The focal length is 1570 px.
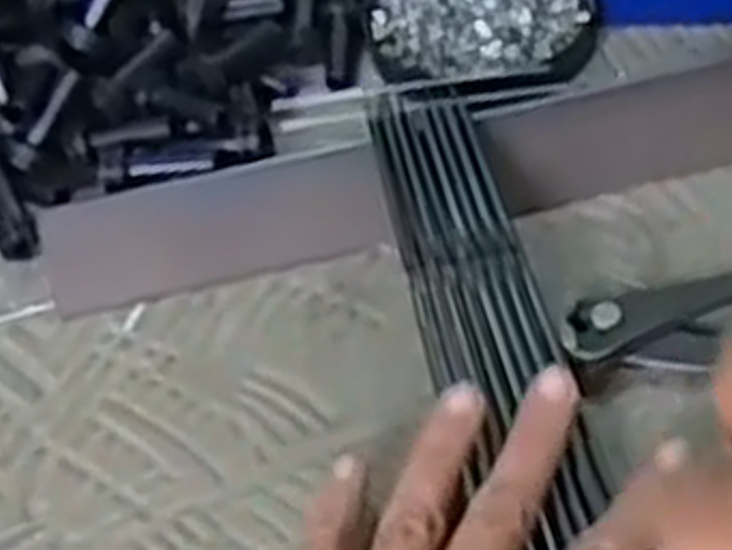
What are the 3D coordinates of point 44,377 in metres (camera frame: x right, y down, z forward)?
(-0.098, 0.032, 0.515)

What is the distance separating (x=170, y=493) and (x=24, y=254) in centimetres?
11.5

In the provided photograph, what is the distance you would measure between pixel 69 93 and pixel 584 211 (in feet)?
0.604

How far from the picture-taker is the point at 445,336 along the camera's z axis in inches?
18.75

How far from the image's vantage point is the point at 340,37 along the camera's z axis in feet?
1.962

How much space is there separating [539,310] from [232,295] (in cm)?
10.6

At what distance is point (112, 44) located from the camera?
582 mm

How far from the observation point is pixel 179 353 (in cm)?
51.1

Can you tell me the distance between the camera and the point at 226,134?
1.839ft

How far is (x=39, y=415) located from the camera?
1.652 feet

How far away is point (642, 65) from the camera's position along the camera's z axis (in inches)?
23.12

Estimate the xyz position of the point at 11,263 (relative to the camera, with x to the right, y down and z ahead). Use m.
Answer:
(-0.115, -0.004, 0.549)

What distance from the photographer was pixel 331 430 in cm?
48.1

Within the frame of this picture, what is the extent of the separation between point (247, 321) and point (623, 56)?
18.1 centimetres

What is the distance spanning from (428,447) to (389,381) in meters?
0.052

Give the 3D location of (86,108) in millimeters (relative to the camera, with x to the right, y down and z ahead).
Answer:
(-95, -58, 573)

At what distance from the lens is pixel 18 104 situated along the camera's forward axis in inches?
22.09
